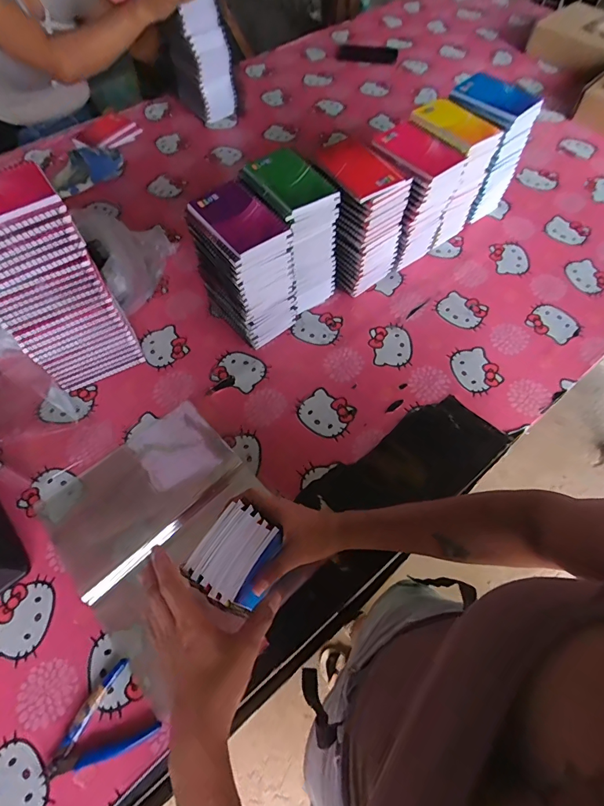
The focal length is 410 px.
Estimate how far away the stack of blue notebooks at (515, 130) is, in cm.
79.1
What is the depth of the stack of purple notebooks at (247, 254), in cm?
63.9
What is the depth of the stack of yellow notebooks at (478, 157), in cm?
75.0
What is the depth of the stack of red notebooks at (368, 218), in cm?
70.4
